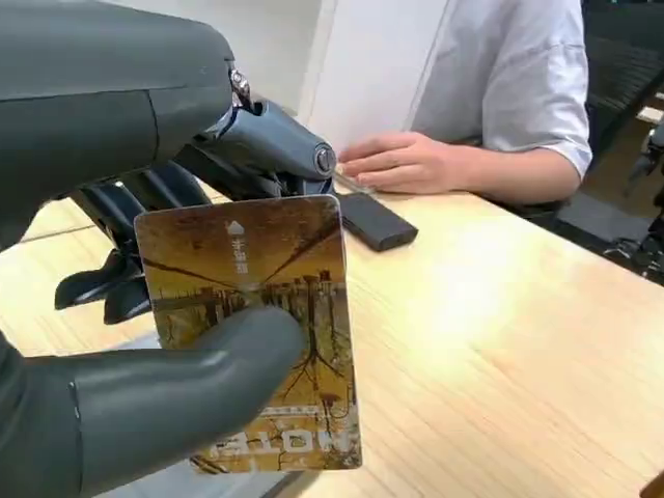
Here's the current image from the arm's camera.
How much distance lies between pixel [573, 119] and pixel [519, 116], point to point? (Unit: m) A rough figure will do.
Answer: 0.06 metres
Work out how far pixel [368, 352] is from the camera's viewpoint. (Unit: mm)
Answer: 262 millimetres
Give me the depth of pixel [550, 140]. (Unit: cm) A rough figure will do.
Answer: 57 centimetres
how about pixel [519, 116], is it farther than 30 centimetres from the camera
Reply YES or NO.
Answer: YES
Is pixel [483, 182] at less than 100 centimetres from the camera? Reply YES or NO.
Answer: YES
